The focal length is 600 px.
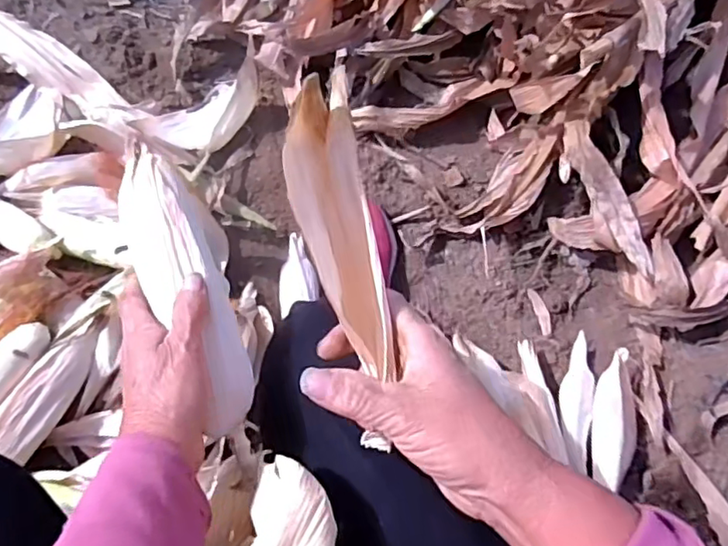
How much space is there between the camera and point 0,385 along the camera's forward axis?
2.430 feet

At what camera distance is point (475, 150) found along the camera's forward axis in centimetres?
105.6

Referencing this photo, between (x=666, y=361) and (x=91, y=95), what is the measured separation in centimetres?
105.4

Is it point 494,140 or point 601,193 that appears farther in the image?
point 494,140

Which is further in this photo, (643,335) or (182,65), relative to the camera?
(182,65)

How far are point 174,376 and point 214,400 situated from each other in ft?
0.14

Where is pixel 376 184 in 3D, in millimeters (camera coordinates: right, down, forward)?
(20, -151, 999)

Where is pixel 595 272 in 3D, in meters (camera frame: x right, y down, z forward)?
(0.375, -0.005, 1.001)

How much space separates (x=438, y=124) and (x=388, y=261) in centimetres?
27.9

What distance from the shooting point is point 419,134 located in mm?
1042

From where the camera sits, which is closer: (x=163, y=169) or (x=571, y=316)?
(x=163, y=169)

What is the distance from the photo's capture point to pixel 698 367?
918 mm

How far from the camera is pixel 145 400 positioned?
370 millimetres

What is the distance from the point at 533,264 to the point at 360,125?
35.2 cm

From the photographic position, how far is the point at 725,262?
91.2 cm

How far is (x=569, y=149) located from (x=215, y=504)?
0.73 metres

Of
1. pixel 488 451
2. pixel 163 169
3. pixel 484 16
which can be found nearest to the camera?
pixel 488 451

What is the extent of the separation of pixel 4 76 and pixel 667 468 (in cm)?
129.1

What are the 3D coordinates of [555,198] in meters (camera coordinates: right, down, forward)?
(0.327, -0.132, 1.041)

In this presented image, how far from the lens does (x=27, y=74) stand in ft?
3.43

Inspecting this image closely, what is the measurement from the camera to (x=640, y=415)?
86.7cm

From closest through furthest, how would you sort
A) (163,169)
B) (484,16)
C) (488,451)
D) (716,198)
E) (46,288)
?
(488,451) < (163,169) < (46,288) < (484,16) < (716,198)

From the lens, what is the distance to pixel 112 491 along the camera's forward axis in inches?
13.23
